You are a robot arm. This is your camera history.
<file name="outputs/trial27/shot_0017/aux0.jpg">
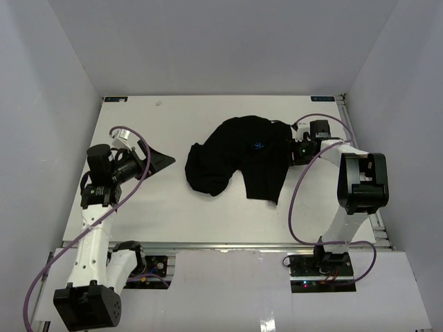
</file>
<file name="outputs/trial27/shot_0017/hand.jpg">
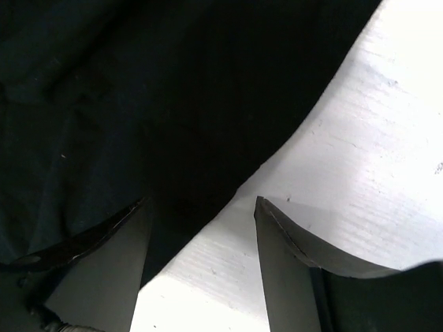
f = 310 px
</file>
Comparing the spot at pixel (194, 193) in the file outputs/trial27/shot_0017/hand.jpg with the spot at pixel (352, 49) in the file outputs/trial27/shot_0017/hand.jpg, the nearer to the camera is the spot at pixel (352, 49) in the file outputs/trial27/shot_0017/hand.jpg.
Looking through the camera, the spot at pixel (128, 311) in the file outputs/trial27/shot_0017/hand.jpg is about 11 cm away.
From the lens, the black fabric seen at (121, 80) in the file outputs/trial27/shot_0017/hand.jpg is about 15 cm away.
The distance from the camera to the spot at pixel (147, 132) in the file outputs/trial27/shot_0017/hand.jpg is 15 cm.
